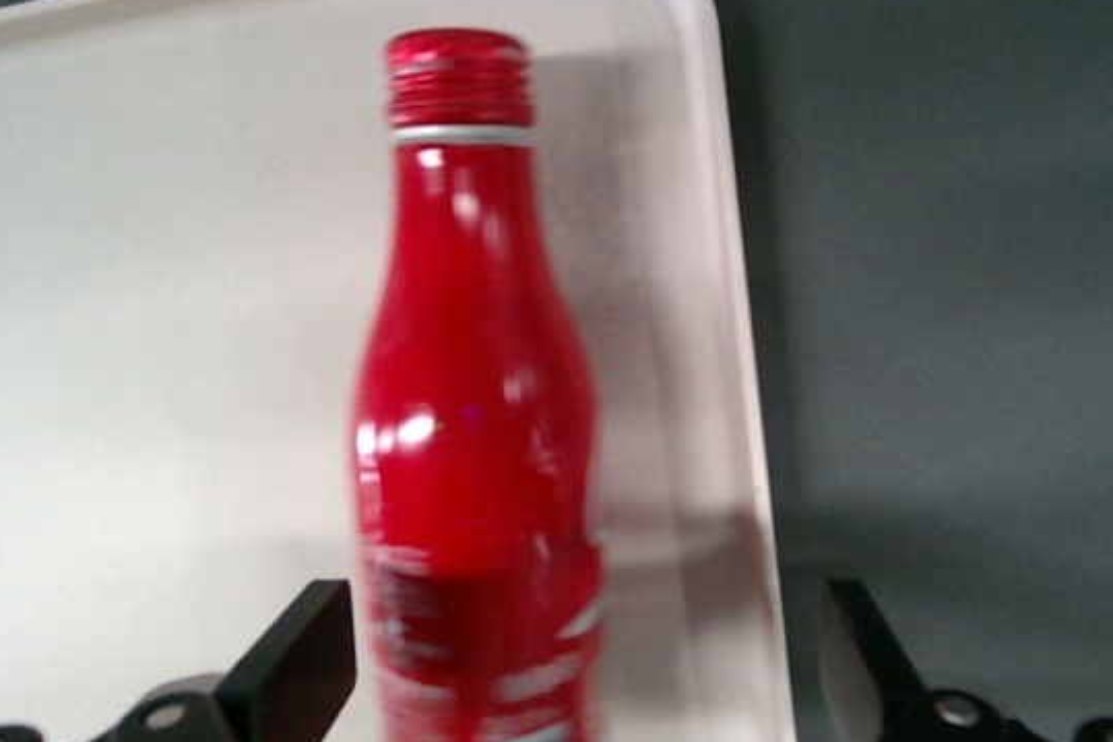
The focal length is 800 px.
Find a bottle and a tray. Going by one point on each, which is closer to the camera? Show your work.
Bottle: pixel (473, 443), depth ≈ 15.4 cm
Tray: pixel (166, 238), depth ≈ 21.5 cm
Comparison: 15.4 < 21.5
Closer to the camera: bottle
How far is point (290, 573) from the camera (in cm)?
21.9
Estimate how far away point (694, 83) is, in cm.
18.4
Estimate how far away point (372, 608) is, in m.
0.16
